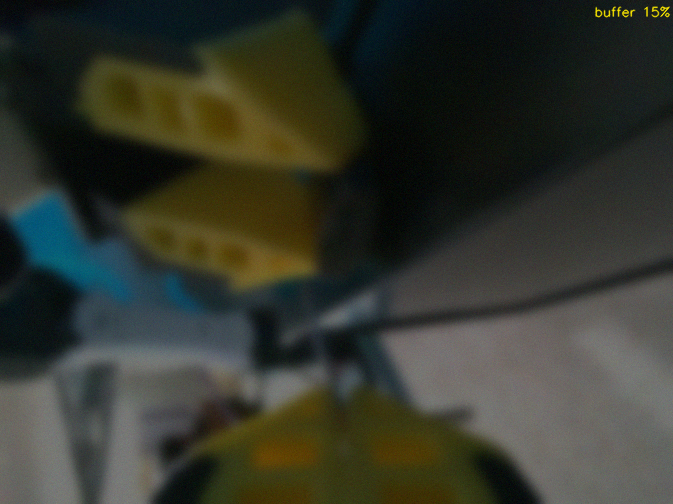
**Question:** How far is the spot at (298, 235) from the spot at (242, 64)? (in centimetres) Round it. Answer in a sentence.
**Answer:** Taking depth into account, the spot at (298, 235) and the spot at (242, 64) are 5 centimeters apart.

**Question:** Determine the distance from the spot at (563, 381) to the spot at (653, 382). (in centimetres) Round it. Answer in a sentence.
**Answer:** The 3D distance between the spot at (563, 381) and the spot at (653, 382) comes to 5 centimeters.

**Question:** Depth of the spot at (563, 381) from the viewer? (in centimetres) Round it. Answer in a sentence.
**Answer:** The range from the camera to the spot at (563, 381) is 26 centimeters.

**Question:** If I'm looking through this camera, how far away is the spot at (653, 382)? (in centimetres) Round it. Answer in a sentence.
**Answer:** The scene depth at the spot at (653, 382) is 21 centimeters.

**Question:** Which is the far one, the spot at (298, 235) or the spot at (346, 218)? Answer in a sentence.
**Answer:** Between the spot at (298, 235) and the spot at (346, 218), the more distant from the lens is the spot at (298, 235).

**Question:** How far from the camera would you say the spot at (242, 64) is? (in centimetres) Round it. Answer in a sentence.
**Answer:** The image puts the spot at (242, 64) at a depth of 8 centimeters.

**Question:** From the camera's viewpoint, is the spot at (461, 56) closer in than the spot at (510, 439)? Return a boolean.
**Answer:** true

